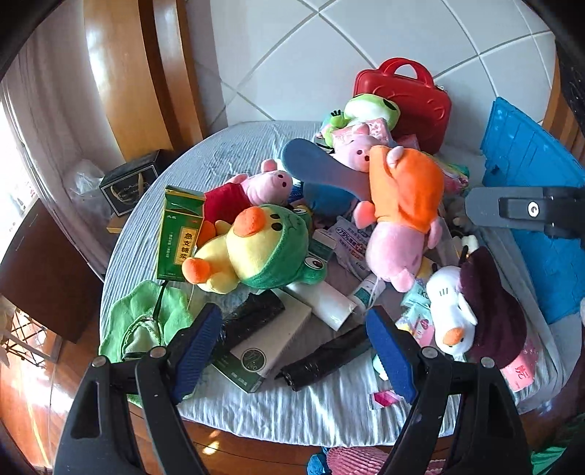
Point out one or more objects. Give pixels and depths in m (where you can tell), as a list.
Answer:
- green frog hood (283, 262): 0.246 m
- blue crate (541, 160)
- pale box (271, 340): 0.256 m
- round worktop (256, 409): 0.232 m
- red case (410, 102): 0.462 m
- black roll (325, 358): 0.253 m

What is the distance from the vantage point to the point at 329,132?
47.9cm

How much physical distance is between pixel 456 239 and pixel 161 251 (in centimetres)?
47.2

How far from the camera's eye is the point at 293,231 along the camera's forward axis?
0.846ft

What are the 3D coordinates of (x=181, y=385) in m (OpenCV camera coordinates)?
(-0.041, 0.052, 0.065)

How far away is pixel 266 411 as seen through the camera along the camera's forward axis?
0.757 feet

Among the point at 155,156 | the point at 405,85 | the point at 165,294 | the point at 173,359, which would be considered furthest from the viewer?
the point at 155,156

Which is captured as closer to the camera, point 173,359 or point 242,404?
point 173,359

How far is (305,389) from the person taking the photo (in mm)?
249

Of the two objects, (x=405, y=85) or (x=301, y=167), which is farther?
(x=405, y=85)

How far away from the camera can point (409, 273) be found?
24.9cm

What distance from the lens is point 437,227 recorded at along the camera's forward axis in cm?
24.4

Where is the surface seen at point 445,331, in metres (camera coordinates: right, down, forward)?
(0.166, 0.091, 0.191)

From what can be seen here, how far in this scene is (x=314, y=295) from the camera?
0.943 ft

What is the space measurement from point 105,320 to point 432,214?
0.56 metres

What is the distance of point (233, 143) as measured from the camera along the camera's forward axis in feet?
2.14

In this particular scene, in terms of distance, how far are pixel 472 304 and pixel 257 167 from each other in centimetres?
53.8

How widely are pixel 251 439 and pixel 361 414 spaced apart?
147 millimetres
